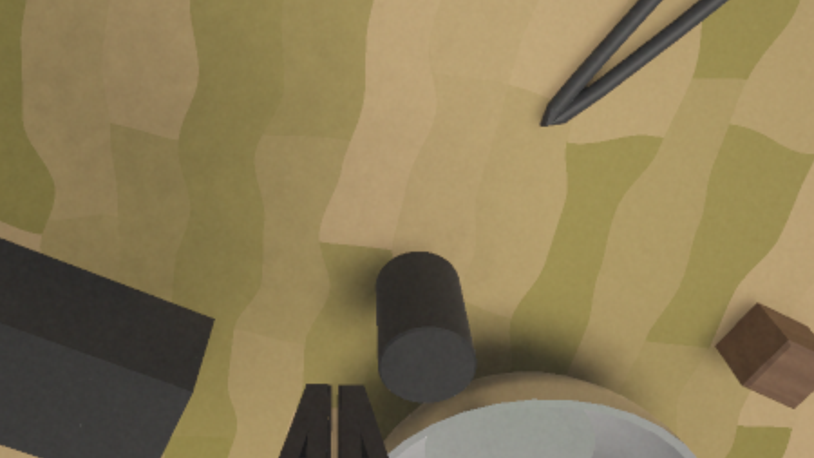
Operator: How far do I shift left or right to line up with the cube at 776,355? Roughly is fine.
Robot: Probably 14 centimeters right.
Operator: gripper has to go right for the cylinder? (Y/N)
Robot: Y.
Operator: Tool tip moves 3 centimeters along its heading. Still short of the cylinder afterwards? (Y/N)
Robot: Y.
